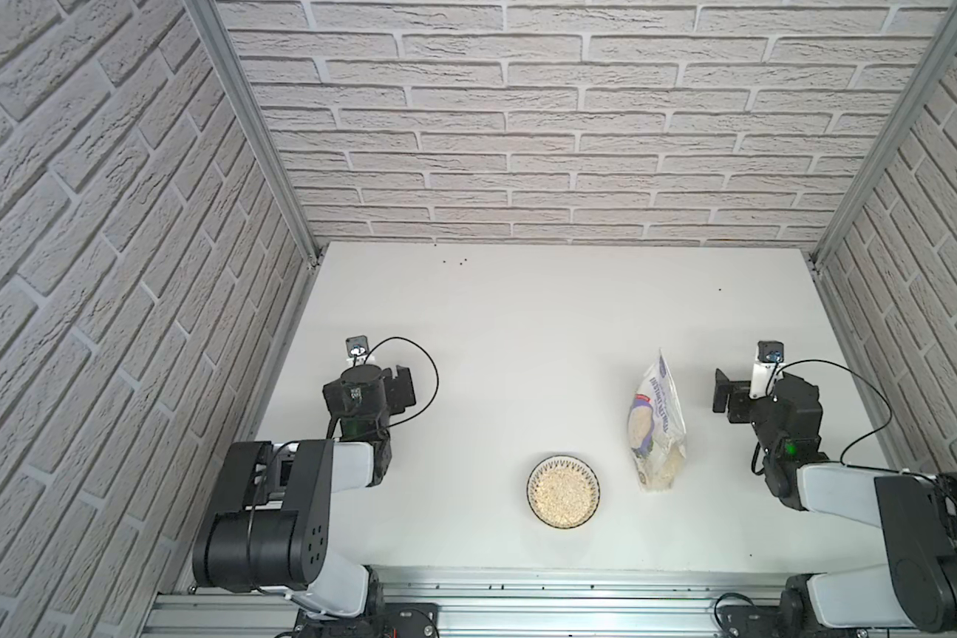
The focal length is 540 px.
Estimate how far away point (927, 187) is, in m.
0.94
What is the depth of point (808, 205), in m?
1.16
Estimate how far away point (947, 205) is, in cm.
88.7
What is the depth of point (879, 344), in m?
1.06
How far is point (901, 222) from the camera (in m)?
1.00
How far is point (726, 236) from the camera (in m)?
1.23
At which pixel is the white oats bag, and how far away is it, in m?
(656, 425), 0.812 m
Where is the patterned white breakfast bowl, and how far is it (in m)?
(563, 491), 0.830 m
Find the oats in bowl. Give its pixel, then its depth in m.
(563, 493), 0.828 m
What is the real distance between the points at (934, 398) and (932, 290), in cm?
18.5
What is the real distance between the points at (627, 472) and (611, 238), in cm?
54.5
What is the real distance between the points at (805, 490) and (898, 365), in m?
0.50
